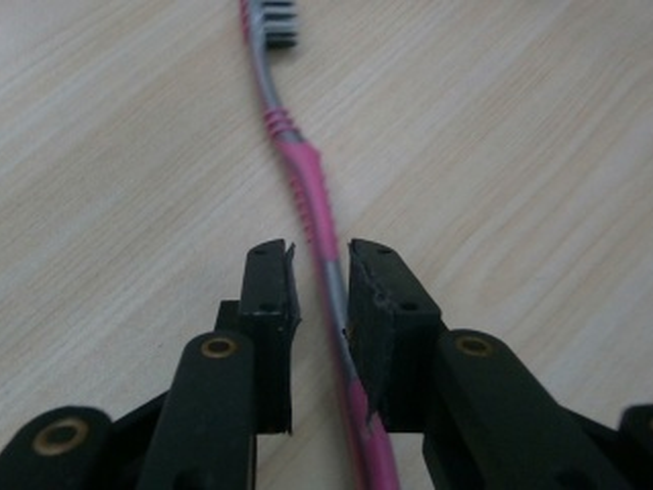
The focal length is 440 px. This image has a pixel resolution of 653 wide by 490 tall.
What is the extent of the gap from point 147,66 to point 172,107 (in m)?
0.019

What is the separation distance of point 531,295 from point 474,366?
78mm

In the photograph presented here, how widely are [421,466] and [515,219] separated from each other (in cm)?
8.1

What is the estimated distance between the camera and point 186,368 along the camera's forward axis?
64 millimetres

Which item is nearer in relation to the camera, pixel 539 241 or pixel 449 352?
pixel 449 352

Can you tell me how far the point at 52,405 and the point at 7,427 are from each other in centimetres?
1.2

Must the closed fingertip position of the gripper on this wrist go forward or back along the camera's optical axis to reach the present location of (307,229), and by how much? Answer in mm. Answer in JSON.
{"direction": "forward", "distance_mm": 20}

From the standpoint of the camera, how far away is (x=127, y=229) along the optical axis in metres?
0.128

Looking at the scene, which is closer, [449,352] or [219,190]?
[449,352]

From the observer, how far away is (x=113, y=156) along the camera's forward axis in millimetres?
135

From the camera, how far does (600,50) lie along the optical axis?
0.167 meters

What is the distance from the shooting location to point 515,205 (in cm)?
14.4

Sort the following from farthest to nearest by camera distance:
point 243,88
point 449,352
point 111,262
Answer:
point 243,88 > point 111,262 > point 449,352

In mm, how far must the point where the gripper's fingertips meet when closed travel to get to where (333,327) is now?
20

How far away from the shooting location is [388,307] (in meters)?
0.077

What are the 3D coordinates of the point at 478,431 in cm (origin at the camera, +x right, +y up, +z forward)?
(1.9, -2.3, 5.7)

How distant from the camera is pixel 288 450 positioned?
0.115 meters

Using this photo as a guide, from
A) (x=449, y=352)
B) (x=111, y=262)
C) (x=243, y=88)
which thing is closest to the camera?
(x=449, y=352)

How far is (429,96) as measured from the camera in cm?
15.3

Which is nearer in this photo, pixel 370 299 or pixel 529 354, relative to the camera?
pixel 370 299

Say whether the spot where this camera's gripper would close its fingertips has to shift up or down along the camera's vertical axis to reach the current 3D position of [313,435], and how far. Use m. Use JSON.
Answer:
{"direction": "down", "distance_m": 0.043}

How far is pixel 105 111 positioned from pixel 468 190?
12.0 centimetres

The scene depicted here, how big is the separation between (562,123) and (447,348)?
117 millimetres

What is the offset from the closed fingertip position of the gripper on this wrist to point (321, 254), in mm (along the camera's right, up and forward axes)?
(0, 5, 15)

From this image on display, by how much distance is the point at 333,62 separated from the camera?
0.154 m

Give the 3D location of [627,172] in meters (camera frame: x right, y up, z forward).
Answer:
(0.097, 0.023, 0.152)

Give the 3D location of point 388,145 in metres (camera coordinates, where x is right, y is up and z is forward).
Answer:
(0.020, 0.032, 0.146)
